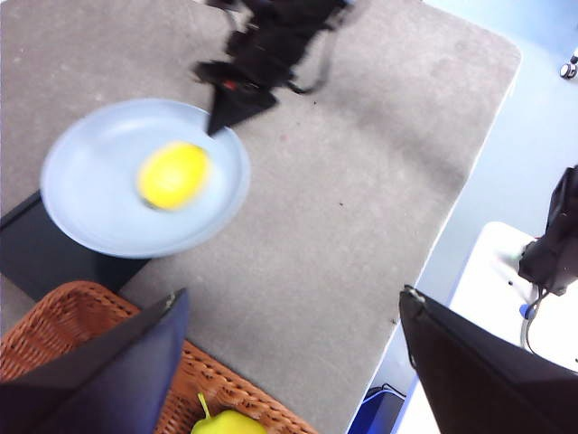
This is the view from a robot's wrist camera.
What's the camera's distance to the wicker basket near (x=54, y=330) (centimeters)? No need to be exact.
about 39 cm

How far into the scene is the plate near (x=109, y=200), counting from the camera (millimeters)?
about 498 mm

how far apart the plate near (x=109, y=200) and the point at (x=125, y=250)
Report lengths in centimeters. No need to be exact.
about 8 cm

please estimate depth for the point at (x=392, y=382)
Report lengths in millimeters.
about 86 mm

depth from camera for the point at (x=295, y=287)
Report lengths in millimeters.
about 474 mm

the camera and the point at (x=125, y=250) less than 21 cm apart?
no

